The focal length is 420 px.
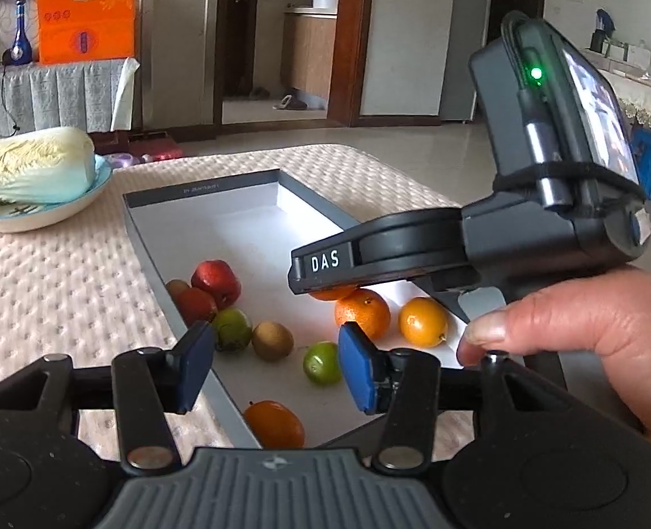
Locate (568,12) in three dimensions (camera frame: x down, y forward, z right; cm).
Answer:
(-240.3, 315.0, 252.3)

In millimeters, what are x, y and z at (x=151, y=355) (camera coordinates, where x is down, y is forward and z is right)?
(24, 100, -44)

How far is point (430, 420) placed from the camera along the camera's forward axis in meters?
0.075

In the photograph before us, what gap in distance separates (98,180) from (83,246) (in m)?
0.119

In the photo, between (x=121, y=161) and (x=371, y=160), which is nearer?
(x=371, y=160)

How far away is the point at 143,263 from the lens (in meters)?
0.313

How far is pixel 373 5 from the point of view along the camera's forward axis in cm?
235.5

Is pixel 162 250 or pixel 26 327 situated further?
pixel 162 250

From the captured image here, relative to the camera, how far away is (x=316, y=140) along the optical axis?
249.2cm

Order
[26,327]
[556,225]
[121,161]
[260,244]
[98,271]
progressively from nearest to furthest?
[556,225] → [26,327] → [98,271] → [260,244] → [121,161]

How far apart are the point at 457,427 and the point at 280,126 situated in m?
2.632

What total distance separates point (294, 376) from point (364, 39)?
2684 millimetres

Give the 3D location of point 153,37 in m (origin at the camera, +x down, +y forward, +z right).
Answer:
(-1.130, 1.764, -0.837)

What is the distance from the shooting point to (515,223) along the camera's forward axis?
0.121 m

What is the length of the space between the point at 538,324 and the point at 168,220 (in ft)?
1.200

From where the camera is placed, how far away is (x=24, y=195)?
0.371 m

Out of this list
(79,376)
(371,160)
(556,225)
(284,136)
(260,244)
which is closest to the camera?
(79,376)

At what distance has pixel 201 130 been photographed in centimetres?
217.5

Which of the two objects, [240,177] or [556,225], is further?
[240,177]

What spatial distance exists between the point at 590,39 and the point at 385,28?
236.4cm

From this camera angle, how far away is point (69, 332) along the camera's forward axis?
0.260m

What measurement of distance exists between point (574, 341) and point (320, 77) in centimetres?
329.4

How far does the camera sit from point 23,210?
38.9cm
